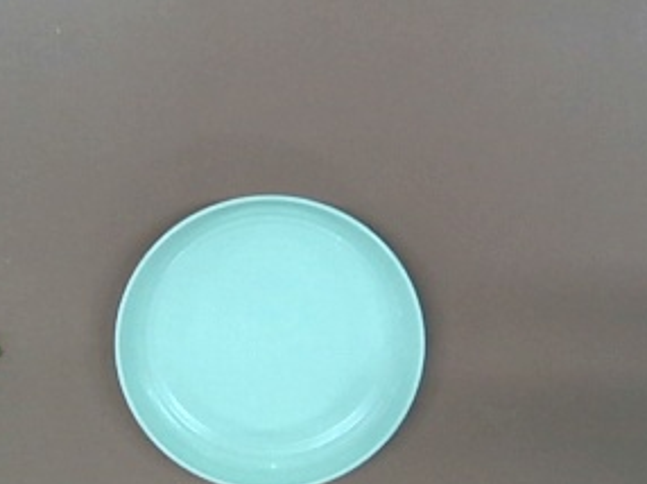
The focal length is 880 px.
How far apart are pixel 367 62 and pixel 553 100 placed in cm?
12.2

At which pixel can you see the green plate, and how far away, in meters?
(270, 344), 0.584 meters

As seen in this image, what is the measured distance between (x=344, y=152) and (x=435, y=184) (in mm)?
63

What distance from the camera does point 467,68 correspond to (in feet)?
1.832

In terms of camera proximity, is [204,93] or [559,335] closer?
[204,93]

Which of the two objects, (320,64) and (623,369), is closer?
(320,64)

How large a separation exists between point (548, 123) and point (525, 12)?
0.237ft

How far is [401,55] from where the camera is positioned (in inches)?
21.87

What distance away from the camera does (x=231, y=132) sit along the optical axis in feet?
1.841

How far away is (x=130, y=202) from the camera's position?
56.8 cm

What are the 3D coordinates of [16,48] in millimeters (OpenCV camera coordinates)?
(-194, -123, 547)

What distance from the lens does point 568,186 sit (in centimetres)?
57.5

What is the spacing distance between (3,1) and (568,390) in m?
0.450

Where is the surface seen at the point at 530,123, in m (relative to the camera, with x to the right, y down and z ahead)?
(0.133, -0.077, 0.566)

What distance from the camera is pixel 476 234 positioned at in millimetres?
579

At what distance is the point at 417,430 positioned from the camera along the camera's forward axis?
60.3 cm

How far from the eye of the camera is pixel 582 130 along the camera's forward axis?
0.568 m
